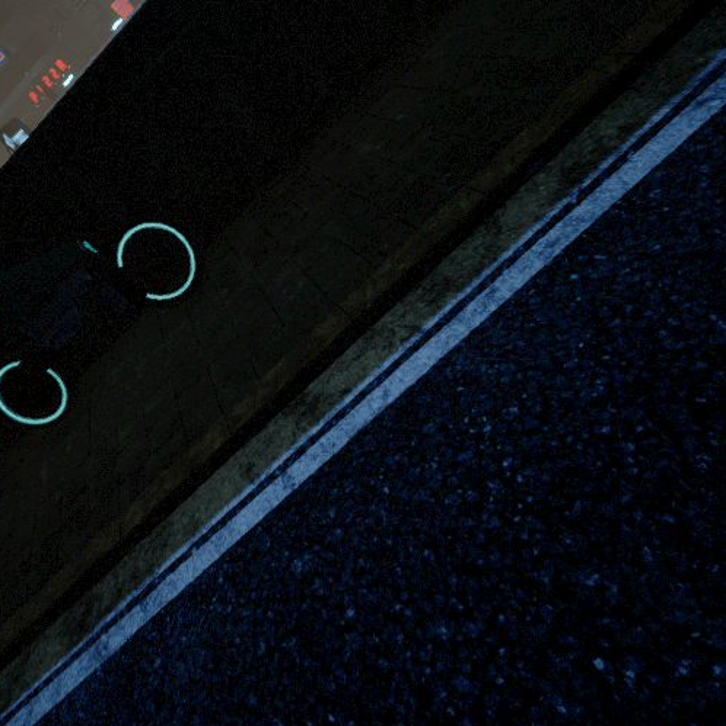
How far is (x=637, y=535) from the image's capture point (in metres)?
1.76

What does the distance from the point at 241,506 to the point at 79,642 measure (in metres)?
1.63

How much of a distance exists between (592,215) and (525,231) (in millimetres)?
365

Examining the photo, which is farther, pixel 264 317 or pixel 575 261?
pixel 264 317

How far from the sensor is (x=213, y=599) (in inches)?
105

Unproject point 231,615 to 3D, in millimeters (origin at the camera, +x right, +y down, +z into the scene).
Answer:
(-758, 1450, 2523)

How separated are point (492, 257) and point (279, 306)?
1.91 m

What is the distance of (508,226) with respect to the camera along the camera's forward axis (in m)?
3.09

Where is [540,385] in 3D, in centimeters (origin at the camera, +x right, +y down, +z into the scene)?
(85, 12, 233)

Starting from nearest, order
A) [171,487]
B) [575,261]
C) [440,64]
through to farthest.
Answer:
[575,261]
[171,487]
[440,64]

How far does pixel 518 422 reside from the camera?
2281 mm

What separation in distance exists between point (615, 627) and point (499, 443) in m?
0.86

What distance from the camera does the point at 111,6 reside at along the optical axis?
146ft

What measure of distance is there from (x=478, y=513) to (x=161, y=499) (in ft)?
8.29

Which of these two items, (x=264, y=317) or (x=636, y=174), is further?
(x=264, y=317)

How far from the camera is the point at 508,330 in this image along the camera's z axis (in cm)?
263

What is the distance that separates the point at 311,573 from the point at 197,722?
0.96 meters

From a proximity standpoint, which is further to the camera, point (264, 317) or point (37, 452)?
point (37, 452)

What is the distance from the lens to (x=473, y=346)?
106 inches

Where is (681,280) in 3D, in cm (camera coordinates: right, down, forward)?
(144, -36, 226)

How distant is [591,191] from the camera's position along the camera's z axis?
288cm

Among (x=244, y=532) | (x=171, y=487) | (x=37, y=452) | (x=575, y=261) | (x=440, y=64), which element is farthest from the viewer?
(x=37, y=452)

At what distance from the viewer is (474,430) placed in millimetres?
2380
